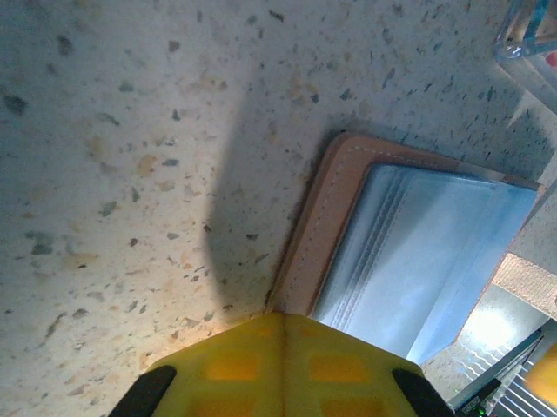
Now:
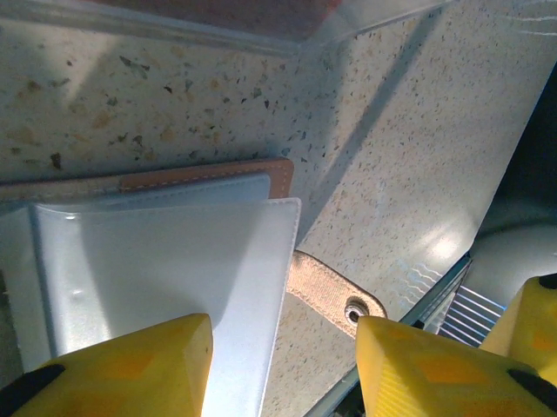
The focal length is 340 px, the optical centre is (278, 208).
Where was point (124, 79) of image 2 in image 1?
[522, 120]
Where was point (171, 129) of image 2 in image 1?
[516, 152]
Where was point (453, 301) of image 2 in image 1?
[518, 375]
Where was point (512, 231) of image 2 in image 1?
out of view
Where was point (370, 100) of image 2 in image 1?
out of view
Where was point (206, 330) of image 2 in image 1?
moved
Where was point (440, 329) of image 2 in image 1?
[499, 404]
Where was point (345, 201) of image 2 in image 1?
[528, 231]
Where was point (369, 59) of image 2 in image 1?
out of view
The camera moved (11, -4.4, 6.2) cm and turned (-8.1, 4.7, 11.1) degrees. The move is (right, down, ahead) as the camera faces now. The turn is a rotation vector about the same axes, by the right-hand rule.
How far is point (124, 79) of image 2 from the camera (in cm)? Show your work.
Same point in image 1: (522, 120)
Lens distortion: small
With the camera's turn undone = (522, 120) rotated by (8.1, -4.7, -11.1) degrees = (469, 29)
Disparity in x = 469 − 124 = 345 px
Pixels from centre = 469 − 278 = 191 px
Depth = (focal length × move right − pixels from centre × move ahead) ÷ disparity = (340 × 11 − 191 × 6.2) ÷ 345 = (3740 − 1184.2) ÷ 345 = 2555.8 ÷ 345 = 7.4 cm
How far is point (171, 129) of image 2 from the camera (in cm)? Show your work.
Same point in image 1: (516, 152)
Lens distortion: small
With the camera's turn undone = (516, 152) rotated by (8.1, -4.7, -11.1) degrees = (466, 63)
Disparity in x = 466 − 171 = 295 px
Pixels from centre = 466 − 278 = 188 px
Depth = (focal length × move right − pixels from centre × move ahead) ÷ disparity = (340 × 11 − 188 × 6.2) ÷ 295 = (3740 − 1165.6) ÷ 295 = 2574.4 ÷ 295 = 8.7 cm
